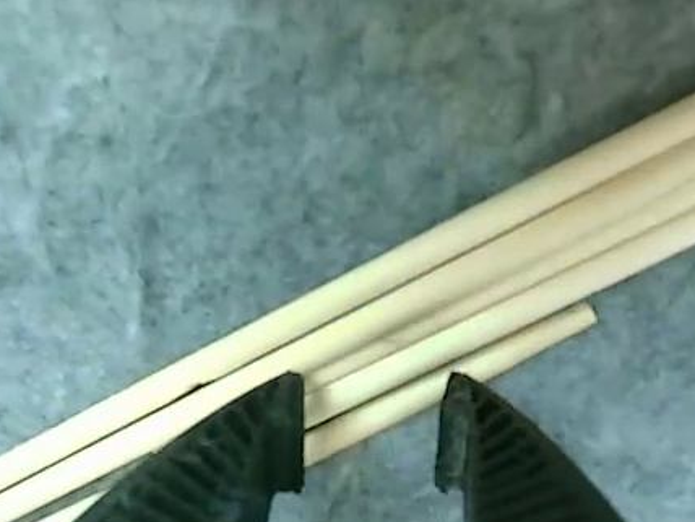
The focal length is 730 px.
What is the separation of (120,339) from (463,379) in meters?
0.060

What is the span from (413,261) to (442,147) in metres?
0.019

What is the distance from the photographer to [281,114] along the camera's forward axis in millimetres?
113

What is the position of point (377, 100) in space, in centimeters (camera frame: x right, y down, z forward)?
(0.5, -2.4, 11.1)

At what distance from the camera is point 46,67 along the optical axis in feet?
0.370

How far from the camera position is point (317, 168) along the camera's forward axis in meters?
0.115

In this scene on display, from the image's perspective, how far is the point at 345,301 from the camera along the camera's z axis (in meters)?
0.121

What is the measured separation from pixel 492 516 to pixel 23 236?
8.7 centimetres

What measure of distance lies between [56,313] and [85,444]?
2.6 cm

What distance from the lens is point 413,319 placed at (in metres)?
0.121

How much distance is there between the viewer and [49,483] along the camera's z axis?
13.8 centimetres

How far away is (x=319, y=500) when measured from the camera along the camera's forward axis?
138mm

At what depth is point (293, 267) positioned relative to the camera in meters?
0.122

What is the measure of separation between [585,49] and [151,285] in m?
0.078

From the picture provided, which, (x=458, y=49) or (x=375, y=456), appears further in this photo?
(x=375, y=456)

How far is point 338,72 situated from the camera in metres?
0.110

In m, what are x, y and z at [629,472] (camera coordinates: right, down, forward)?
(0.050, 0.038, 0.131)

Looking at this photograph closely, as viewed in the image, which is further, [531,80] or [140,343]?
[140,343]

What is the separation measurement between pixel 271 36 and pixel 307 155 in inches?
0.73

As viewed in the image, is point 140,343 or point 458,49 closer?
point 458,49

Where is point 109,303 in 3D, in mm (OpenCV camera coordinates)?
(-41, 7, 126)
